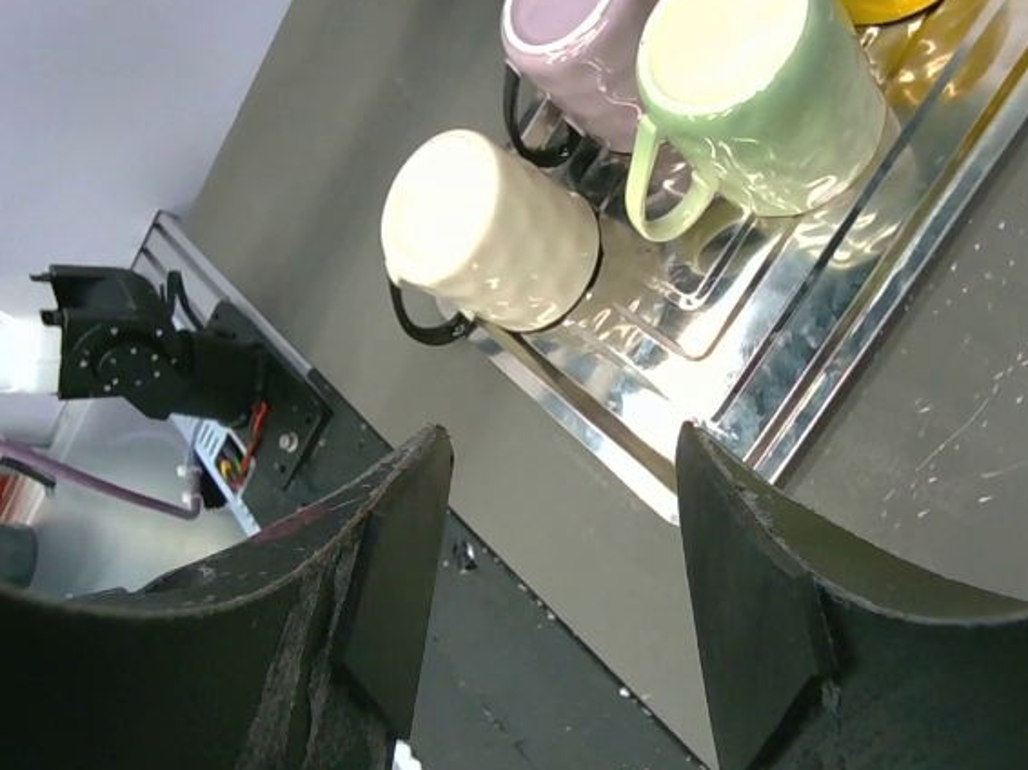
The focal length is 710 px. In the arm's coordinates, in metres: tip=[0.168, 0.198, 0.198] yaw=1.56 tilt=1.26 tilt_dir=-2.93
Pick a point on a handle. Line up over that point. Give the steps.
Handle: at (663, 229)
Spot straight below the gripper: (822, 513)
Offset right in the picture ≈ -0.059 m
Offset up in the picture ≈ 0.139 m
Picture right, in the arm's axes = (cos(yaw), sin(yaw)) = (cos(1.56), sin(1.56)) = (0.011, 1.000)
Picture up, in the arm's axes = (-sin(yaw), cos(yaw)) = (-1.000, 0.011)
Move = offset right · picture right + offset up · picture up = -0.059 · (0.011, 1.000) + 0.139 · (-1.000, 0.011) = (-0.140, -0.057) m
Goal = tip + move = (0.168, 0.198) + (-0.140, -0.057) = (0.028, 0.141) m
Length of the move = √((-0.140)² + (-0.057)²) = 0.151 m
Lined up to begin with (within 0.02 m)? 0.151 ≥ 0.02, so no
